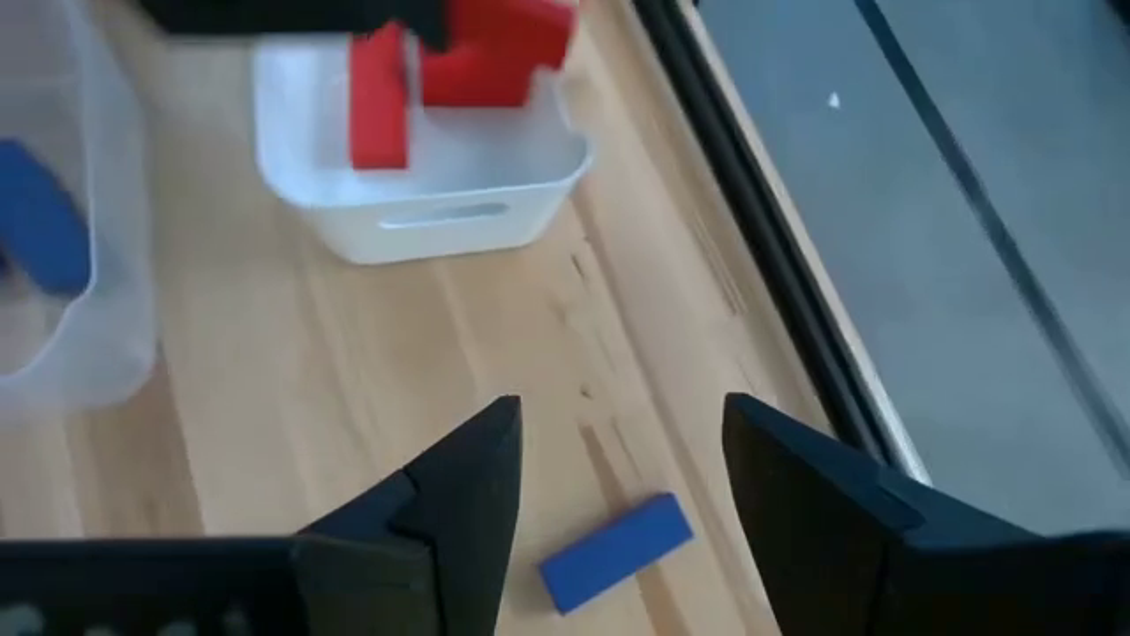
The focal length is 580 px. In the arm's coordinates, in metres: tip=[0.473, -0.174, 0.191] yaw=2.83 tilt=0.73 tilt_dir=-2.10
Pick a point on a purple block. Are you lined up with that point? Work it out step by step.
Purple block: pixel (615, 552)
Where the gripper would land if lowered straight down: (526, 485)
Error right in the image: about 0.042 m
Error up in the image: about -0.030 m
Image right, in the arm's axes = (cos(yaw), sin(yaw)) = (cos(2.83), sin(2.83)) = (-0.952, 0.307)
Image up, in the arm's axes = (-sin(yaw), cos(yaw)) = (-0.307, -0.952)
Move = error right * image right + error up * image up = 0.042 * (-0.952, 0.307) + (-0.030) * (-0.307, -0.952) = (-0.031, 0.041) m
Target = tip + move = (0.473, -0.174) + (-0.031, 0.041) = (0.442, -0.133) m
Length of the move = sqrt((-0.031)^2 + 0.041^2) = 0.051 m
Lined up (within 0.02 m)? 0.051 >= 0.02, so no
